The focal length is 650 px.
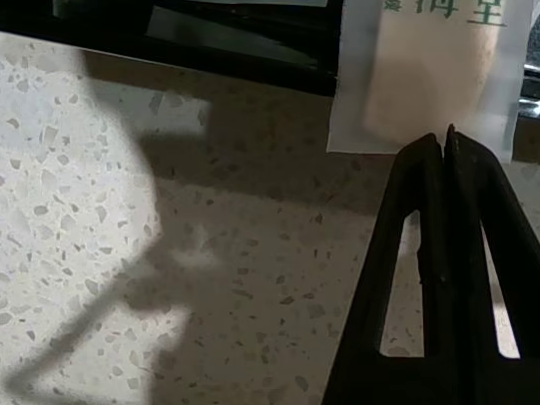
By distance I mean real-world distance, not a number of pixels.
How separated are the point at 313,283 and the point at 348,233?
1.8 cm

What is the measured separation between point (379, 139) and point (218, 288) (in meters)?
0.083

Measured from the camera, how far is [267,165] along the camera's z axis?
17.8 centimetres

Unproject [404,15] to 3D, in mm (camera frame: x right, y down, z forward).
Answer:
(25, -35, 118)

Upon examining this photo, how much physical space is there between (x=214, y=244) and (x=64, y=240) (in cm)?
4.3

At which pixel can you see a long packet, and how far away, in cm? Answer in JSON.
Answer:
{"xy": [439, 2], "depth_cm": 11.5}

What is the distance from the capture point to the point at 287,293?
0.189m

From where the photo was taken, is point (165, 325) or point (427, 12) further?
point (165, 325)

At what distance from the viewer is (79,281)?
201 millimetres

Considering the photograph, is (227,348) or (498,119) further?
(227,348)

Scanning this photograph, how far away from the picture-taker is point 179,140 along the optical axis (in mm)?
181

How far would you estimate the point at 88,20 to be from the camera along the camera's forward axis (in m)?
0.129

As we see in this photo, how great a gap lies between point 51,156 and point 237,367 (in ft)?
0.263

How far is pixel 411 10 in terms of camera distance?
11.7cm

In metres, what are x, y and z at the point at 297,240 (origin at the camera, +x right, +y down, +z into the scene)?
(0.009, 0.011, 0.183)

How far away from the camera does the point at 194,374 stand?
204mm

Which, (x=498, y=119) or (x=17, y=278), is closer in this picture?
(x=498, y=119)

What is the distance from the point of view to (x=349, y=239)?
0.180 m
